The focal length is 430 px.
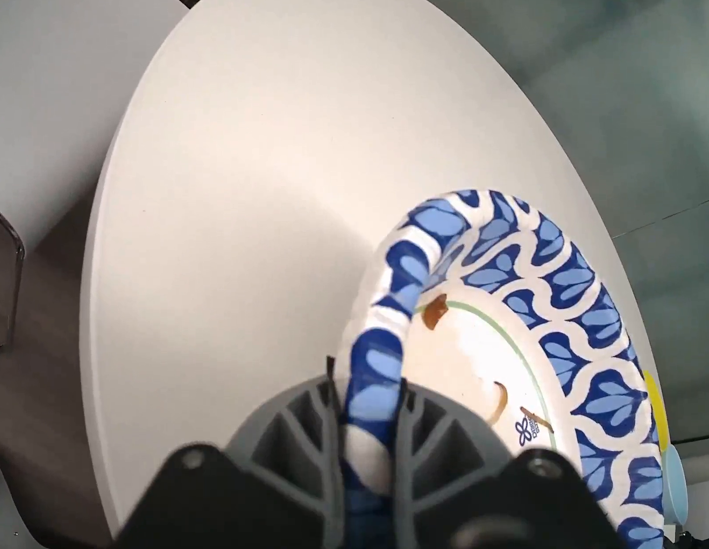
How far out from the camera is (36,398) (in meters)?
0.718

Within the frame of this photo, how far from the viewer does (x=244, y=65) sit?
10.47 inches

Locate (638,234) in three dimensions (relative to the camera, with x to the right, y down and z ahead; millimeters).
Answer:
(680, -93, 961)

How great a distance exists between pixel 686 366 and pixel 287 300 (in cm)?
154.7

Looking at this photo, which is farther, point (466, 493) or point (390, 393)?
point (390, 393)

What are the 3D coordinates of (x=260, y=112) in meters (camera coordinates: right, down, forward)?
(-0.059, -0.101, 0.263)

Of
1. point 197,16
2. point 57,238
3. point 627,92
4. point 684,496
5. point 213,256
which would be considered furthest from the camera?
point 57,238

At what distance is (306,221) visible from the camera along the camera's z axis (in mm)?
260

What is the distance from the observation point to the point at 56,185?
1.425 feet

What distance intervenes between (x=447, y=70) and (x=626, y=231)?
733 mm

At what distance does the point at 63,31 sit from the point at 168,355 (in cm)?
52.8

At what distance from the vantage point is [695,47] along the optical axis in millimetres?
627

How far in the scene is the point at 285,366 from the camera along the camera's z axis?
217 millimetres

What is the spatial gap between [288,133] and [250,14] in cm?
9.7

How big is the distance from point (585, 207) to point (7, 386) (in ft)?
3.511

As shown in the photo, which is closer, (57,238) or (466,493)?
(466,493)

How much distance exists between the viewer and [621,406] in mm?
194

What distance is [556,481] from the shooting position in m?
0.070

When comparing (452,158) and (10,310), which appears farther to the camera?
(10,310)

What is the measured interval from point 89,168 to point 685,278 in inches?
50.56

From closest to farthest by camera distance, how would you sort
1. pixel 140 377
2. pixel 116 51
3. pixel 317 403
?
pixel 317 403 → pixel 140 377 → pixel 116 51

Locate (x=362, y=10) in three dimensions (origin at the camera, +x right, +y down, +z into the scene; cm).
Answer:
(0.7, -25.7, 39.6)

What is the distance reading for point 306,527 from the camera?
0.064m
